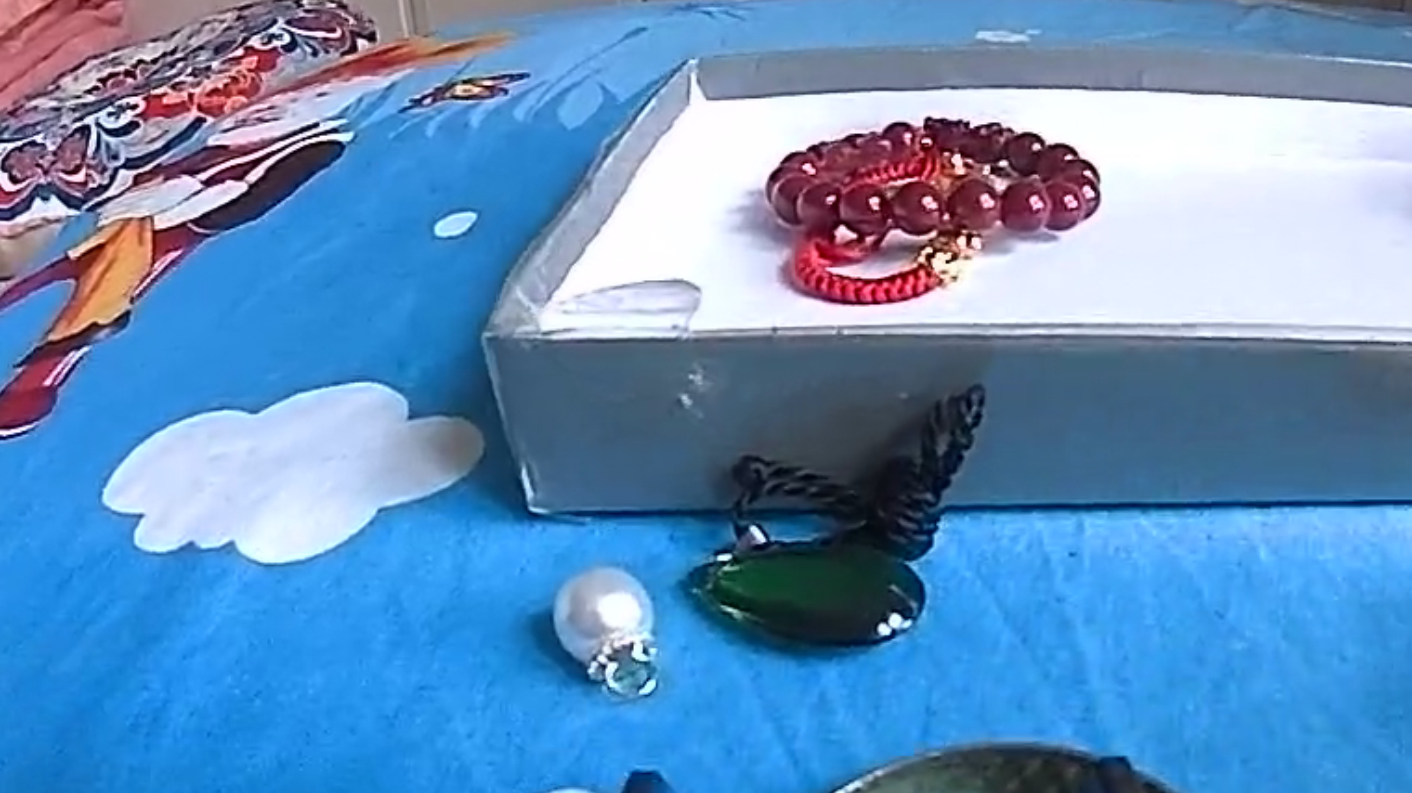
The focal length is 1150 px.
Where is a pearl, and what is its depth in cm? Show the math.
Position in the image: (601, 611)
Endpoints: (599, 566), (607, 689)
Size in the image = sqrt((607 - 599)^2 + (689 - 566)^2) = 123 px
True size ≈ 1.7 cm
Depth = focal length * true size / size in the image = 1150 * 1.7 / 123 = 15.9 cm
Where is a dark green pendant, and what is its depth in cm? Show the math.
Position in the image: (816, 595)
Endpoints: (690, 590), (924, 593)
Size in the image = sqrt((924 - 690)^2 + (593 - 590)^2) = 234 px
True size ≈ 3.4 cm
Depth = focal length * true size / size in the image = 1150 * 3.4 / 234 = 16.7 cm
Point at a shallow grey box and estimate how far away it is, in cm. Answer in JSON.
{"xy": [610, 418], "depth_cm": 17.2}
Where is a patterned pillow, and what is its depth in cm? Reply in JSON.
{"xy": [64, 151], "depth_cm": 55.8}
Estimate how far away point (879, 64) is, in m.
0.30
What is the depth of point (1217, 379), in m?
0.16
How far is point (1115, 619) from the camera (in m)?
0.16
